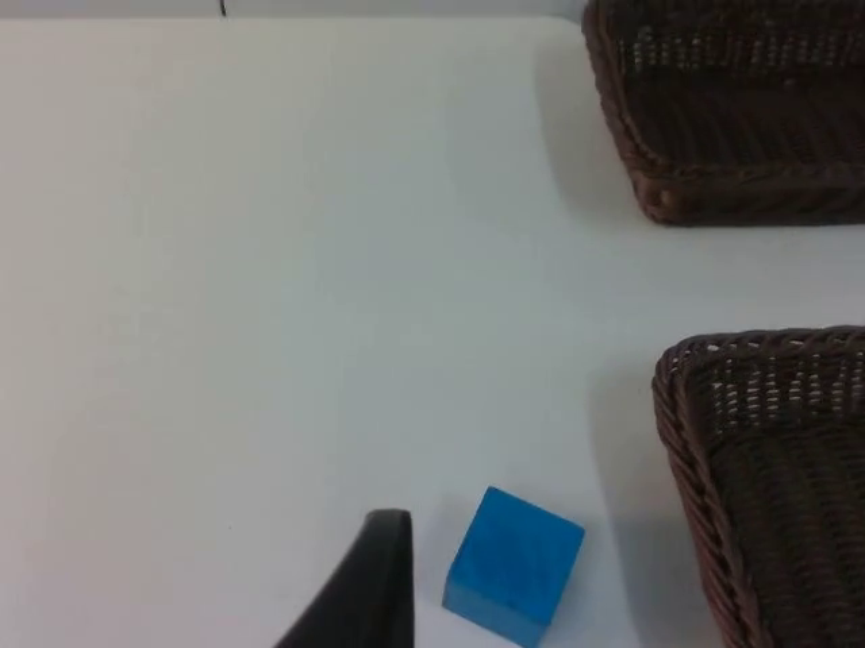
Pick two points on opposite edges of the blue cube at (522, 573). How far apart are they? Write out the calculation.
Real size ≈ 4.8 cm
Edges: (460, 545), (563, 591)
Apparent size = √((563 − 460)² + (591 − 545)²) = 113 px
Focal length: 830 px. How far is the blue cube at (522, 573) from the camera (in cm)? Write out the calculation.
Depth = focal length × real size ÷ apparent size = 830 × 4.8 ÷ 113 = 35.3 cm
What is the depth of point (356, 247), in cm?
53.3
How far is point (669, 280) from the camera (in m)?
0.529
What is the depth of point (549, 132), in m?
0.604
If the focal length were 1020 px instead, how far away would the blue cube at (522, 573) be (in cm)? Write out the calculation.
Depth = focal length × real size ÷ apparent size = 1020 × 4.8 ÷ 113 = 43.3 cm
